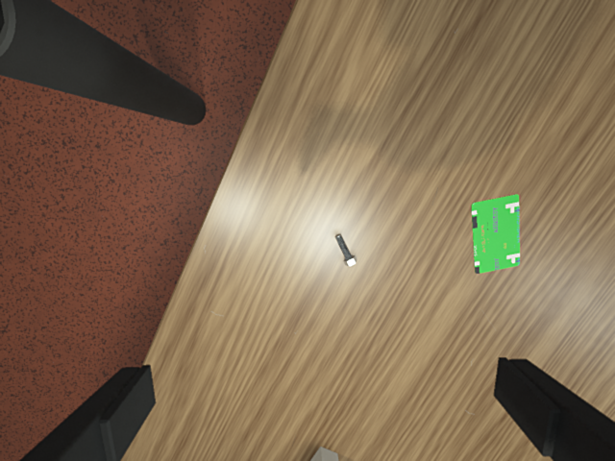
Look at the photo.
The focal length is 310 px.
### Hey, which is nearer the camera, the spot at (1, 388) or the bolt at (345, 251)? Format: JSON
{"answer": "bolt at (345, 251)"}

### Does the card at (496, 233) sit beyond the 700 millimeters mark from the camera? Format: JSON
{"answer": false}

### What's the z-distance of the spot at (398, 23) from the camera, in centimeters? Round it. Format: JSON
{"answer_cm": 29}

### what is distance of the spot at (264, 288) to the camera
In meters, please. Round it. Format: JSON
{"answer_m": 0.35}

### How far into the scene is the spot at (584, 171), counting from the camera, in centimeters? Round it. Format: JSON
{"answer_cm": 34}

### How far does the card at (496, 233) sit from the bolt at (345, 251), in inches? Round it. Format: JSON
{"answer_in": 7}

